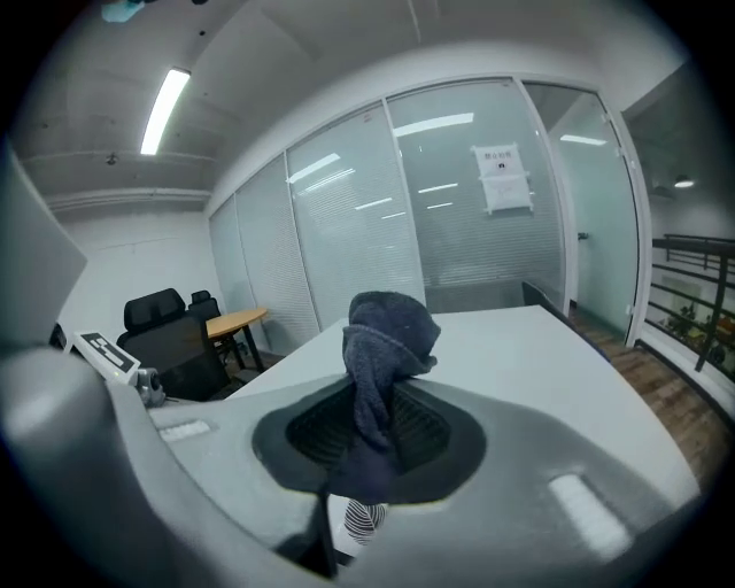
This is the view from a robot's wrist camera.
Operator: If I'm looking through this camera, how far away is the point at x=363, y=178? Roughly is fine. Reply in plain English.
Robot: The distance between the lens and the point at x=363, y=178 is 1.3 metres.
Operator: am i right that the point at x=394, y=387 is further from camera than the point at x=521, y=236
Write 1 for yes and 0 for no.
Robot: 0
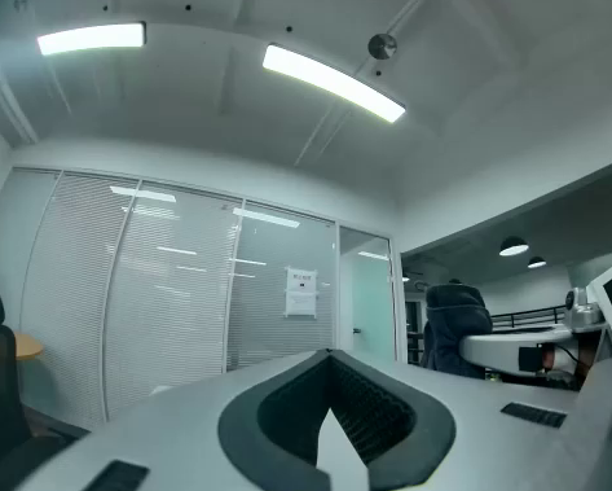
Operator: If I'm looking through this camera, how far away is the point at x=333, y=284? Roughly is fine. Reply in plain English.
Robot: The distance between the lens and the point at x=333, y=284 is 2.2 metres.
